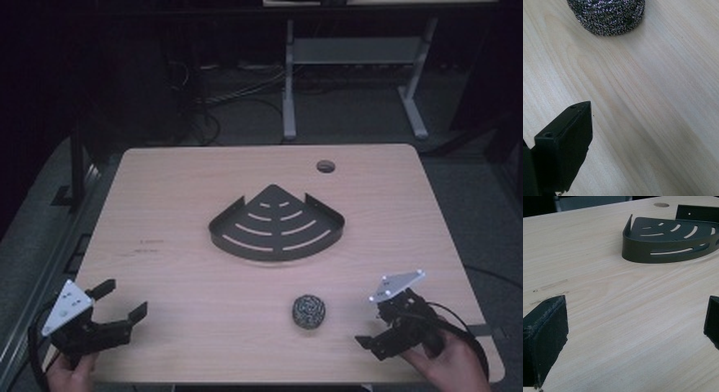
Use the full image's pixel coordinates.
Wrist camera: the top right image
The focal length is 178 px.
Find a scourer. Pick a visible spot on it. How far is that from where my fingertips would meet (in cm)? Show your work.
Where the fingertips would meet: at (655, 108), depth ≈ 11.2 cm
Scourer: at (607, 14), depth ≈ 12.1 cm
Forward = object depth - fingertip depth = 12.1 - 11.2 = 0.9 cm
Right of the fingertips ≈ -3.2 cm
Down from the fingertips ≈ -6.4 cm
Straight-line distance = sqrt(forward^2 + right^2 + down^2) = sqrt(0.9^2 + (-3.2)^2 + (-6.4)^2) = 7.2 cm
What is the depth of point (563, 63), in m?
0.147
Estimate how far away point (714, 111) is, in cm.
13.7
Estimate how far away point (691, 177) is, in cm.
12.8
